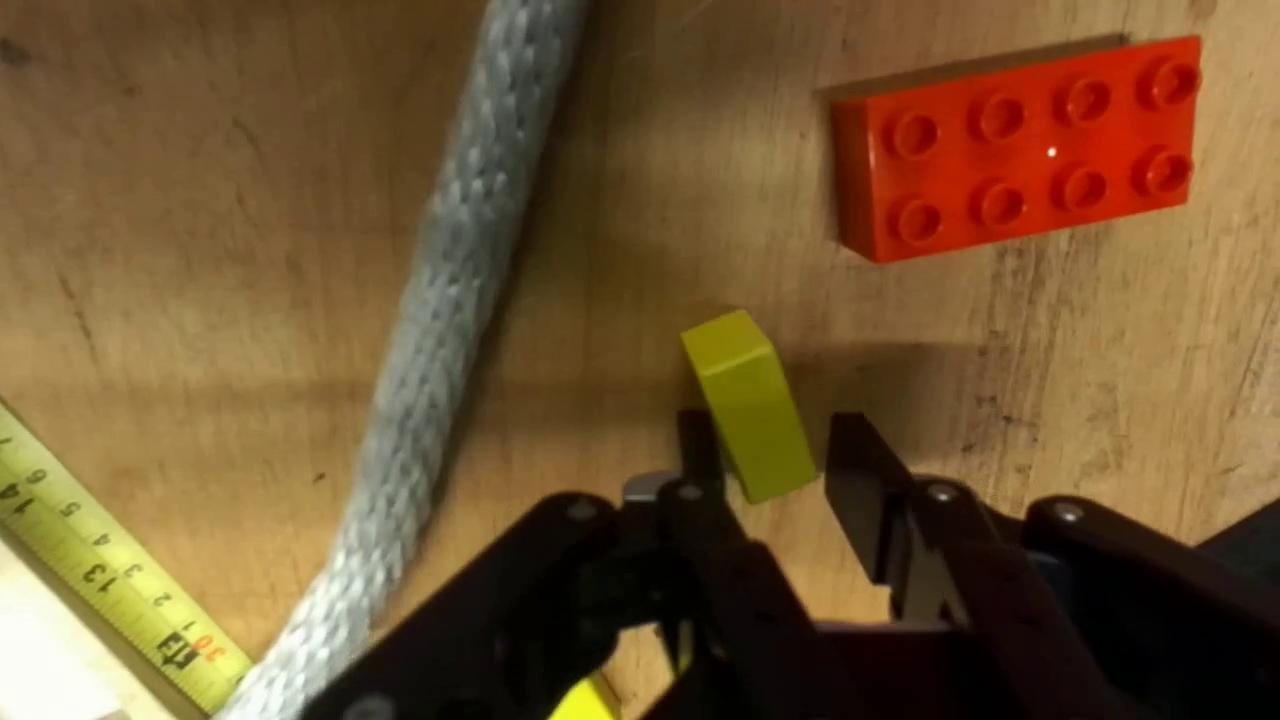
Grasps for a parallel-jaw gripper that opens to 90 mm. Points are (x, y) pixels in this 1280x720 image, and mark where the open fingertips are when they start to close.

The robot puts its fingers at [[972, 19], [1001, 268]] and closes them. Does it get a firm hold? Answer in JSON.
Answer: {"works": true}

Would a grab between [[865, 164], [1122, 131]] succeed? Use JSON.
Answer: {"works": false, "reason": "too_narrow"}

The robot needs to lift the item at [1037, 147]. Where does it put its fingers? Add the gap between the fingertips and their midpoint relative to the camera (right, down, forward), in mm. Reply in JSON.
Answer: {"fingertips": [[993, 3], [995, 274]], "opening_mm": 55, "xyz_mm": [73, -45, 152]}

